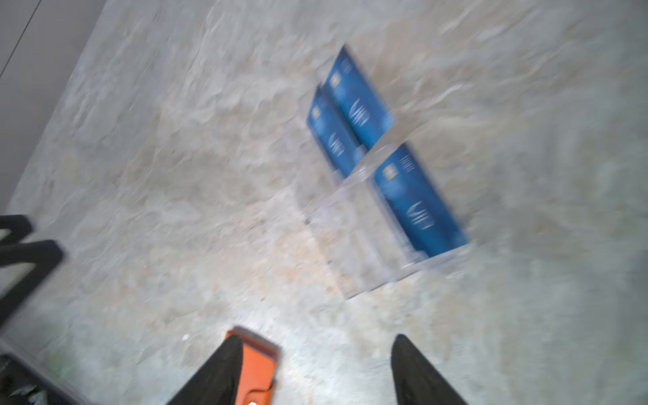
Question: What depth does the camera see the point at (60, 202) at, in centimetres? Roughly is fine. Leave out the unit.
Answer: 38

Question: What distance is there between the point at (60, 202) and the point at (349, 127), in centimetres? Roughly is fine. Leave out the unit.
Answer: 49

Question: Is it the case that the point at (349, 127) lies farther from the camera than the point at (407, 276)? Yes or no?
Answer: no

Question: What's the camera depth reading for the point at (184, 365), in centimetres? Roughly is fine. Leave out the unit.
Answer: 30

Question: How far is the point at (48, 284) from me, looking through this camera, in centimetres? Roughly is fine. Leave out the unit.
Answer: 36

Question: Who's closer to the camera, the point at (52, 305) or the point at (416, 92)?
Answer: point at (416, 92)

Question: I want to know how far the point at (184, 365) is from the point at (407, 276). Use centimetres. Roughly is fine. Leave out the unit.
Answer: 31

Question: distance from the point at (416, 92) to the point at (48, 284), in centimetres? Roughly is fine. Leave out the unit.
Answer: 61

